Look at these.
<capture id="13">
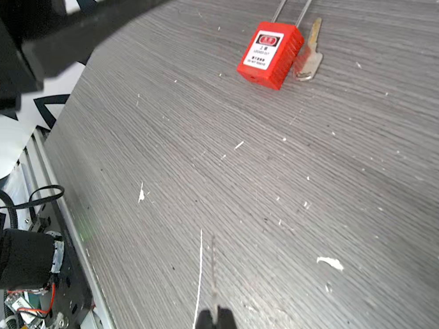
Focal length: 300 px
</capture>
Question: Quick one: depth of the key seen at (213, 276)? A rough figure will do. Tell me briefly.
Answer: Roughly 9 inches from the viewpoint.

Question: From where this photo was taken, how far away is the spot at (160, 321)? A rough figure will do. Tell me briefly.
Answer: Estimated at 10 inches.

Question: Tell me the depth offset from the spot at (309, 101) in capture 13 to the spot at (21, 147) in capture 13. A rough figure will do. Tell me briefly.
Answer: 15 inches farther.

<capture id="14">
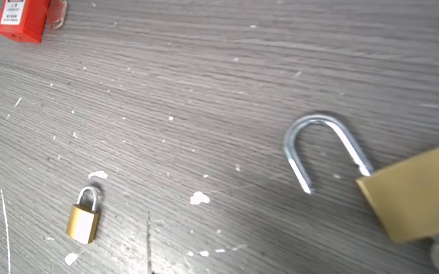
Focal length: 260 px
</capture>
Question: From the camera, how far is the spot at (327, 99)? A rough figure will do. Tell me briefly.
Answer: It's about 6 inches away.

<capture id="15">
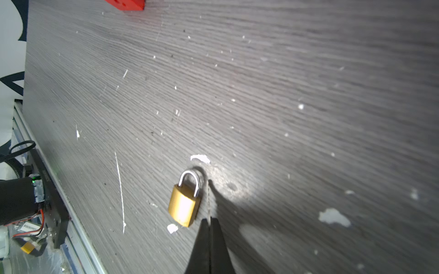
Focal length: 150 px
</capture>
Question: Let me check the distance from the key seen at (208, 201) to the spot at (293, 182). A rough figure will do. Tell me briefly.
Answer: I get 2 inches.

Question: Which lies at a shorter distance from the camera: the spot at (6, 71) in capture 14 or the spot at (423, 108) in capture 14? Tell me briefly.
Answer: The spot at (423, 108) in capture 14.

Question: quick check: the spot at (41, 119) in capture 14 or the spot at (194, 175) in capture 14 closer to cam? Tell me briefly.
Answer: It looks like the spot at (194, 175) in capture 14 is nearer.

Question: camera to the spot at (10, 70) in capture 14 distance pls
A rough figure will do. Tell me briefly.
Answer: It's about 8 inches away.

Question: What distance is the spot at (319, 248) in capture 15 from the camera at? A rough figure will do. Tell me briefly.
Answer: The depth is 3 inches.

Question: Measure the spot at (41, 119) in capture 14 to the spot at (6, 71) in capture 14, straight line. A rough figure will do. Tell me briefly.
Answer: They're about 3 inches apart.

